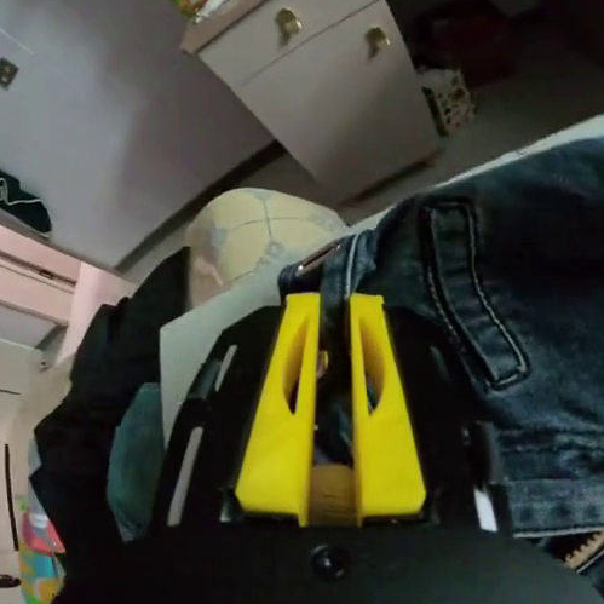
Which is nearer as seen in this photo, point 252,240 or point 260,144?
point 252,240

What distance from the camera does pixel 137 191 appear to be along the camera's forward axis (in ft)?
6.885

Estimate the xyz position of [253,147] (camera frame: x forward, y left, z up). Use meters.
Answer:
(1.909, 0.307, 0.922)

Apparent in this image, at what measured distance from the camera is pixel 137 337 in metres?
0.920

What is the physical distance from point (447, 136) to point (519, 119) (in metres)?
0.353

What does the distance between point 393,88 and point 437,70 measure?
16.20 inches

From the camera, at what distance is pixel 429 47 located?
1.266 meters

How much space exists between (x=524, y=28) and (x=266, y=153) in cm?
172.6

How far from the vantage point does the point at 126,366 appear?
0.861 metres

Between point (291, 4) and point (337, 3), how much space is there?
0.132 metres

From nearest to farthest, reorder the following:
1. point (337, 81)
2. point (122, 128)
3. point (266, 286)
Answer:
point (266, 286), point (337, 81), point (122, 128)

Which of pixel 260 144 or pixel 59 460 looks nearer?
pixel 59 460

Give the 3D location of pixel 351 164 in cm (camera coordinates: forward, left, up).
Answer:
(132.5, -19.6, 57.2)

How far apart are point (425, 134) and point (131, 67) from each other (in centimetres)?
146.4

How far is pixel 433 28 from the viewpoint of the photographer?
3.958ft

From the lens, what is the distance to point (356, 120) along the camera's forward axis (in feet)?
3.714

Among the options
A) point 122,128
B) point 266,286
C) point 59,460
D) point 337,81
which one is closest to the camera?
point 266,286

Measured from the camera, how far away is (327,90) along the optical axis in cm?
100.1

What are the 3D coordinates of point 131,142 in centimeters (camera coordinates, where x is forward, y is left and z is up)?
(175.5, 103.0, 92.5)

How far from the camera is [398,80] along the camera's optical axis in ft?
3.263

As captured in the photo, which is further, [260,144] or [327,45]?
[260,144]

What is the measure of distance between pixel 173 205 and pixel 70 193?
0.746 meters

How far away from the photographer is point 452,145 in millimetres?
1338
